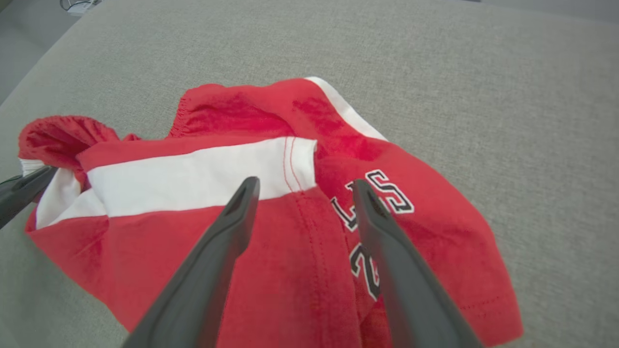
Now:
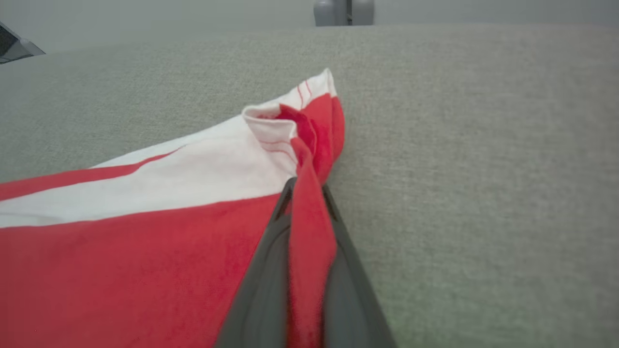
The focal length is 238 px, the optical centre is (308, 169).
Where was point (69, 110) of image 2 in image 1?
[254, 36]
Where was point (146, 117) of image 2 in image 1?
[333, 51]
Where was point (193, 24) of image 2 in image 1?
out of view
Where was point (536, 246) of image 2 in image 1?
out of view
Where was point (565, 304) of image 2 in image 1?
out of view
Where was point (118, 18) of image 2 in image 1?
out of view
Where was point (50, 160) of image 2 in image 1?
[252, 72]
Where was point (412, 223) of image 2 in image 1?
[558, 150]
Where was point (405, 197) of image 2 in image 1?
[553, 134]
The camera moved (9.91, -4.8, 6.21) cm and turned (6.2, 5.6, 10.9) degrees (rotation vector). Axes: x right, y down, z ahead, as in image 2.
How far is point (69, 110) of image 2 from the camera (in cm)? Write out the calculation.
Match in image 1: (254, 36)
Lens distortion: too large to triangulate
Estimated depth ≈ 19.7 cm
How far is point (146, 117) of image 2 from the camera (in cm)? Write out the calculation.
Match in image 1: (333, 51)
Lens distortion: small
Corrected for the turn = (333, 51) rotated by (-6.2, -5.6, -10.9) degrees = (290, 81)
Shift in x = 290 − 146 = 144 px
Pixels from centre = 290 − 308 = -18 px
Depth = (focal length × move right − pixels from centre × move ahead) ÷ shift = (238 × 9.91 − (-18) × 6.21) ÷ 144 = (2358.58 − (-111.78)) ÷ 144 = 2470.36 ÷ 144 = 17.2 cm
